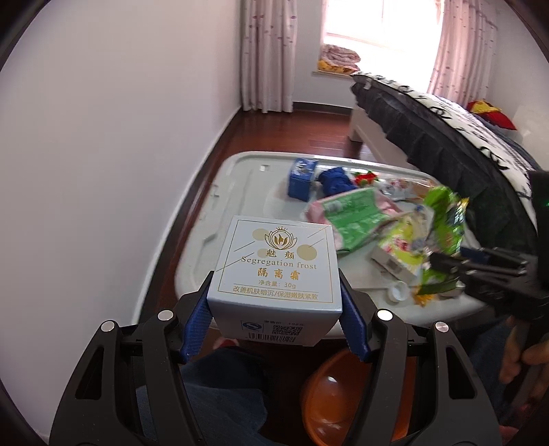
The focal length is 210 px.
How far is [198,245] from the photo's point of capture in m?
0.336

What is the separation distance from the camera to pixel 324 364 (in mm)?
290

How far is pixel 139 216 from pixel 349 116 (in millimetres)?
2230

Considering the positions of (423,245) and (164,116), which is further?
(164,116)

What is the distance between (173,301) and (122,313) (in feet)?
0.704

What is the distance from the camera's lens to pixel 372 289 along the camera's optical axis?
0.964 ft

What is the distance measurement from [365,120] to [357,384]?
1412 mm

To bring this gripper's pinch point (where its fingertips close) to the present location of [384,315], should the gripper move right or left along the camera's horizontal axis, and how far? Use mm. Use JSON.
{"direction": "right", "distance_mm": 44}

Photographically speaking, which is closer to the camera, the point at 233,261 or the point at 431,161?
the point at 233,261

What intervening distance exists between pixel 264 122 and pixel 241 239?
1819mm

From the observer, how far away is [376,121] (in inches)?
37.59

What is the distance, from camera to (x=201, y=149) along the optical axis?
1.001 meters

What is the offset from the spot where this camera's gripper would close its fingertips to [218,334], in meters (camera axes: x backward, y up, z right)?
(-0.421, -0.300, -0.176)

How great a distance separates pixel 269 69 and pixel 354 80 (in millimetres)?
828

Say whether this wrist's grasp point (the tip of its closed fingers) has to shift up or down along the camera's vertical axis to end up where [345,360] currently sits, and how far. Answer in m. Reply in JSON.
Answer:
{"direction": "down", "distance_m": 0.226}

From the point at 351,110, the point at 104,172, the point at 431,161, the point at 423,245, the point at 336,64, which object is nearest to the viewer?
the point at 423,245

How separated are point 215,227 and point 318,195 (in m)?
0.223

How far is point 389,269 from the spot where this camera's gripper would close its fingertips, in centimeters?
26.0

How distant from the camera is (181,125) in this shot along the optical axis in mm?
729

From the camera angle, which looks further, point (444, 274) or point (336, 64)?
point (336, 64)

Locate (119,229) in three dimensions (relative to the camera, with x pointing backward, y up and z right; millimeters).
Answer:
(-435, -17, -408)

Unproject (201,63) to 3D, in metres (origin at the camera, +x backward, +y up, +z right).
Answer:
(-0.775, 0.792, -0.371)

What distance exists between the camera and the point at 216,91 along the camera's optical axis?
1081mm

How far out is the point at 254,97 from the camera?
1786 millimetres

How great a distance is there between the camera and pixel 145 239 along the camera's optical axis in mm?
568

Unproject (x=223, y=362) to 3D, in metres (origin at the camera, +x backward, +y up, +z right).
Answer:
(-0.311, -0.251, -0.096)

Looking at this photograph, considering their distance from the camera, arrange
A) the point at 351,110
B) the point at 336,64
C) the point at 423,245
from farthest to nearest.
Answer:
the point at 351,110 > the point at 336,64 > the point at 423,245
